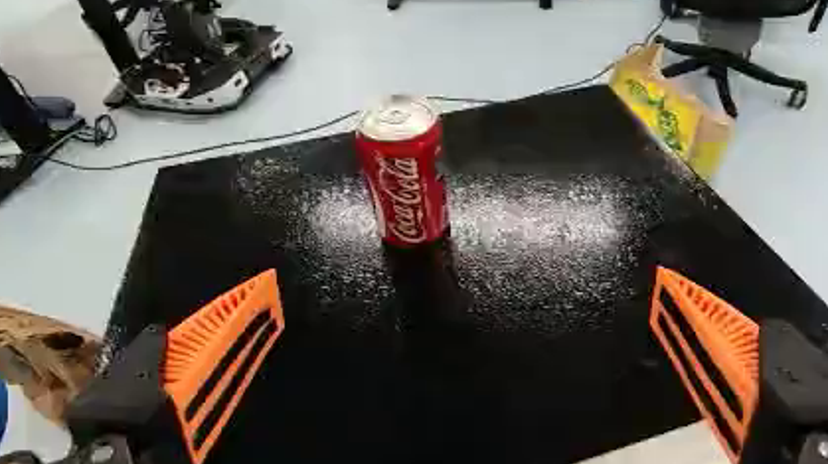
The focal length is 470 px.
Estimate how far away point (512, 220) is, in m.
0.373
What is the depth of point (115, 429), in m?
0.104
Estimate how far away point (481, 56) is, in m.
2.267
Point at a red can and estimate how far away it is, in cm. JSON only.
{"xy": [400, 129], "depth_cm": 29.7}
